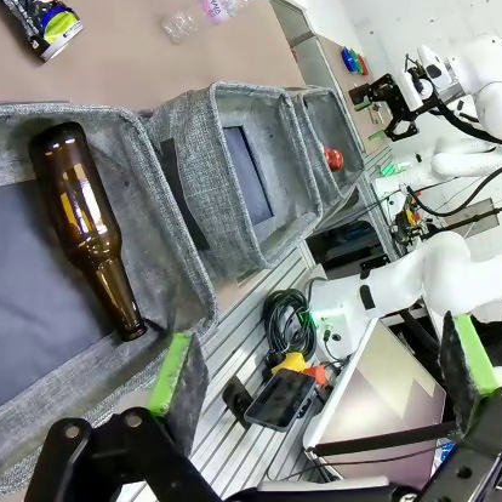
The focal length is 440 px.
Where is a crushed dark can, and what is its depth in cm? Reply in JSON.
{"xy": [51, 23], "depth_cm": 34.7}
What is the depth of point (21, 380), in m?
0.270
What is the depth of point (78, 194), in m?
0.327
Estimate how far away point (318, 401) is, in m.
0.927
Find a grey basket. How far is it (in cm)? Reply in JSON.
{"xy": [188, 126], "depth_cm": 45.3}
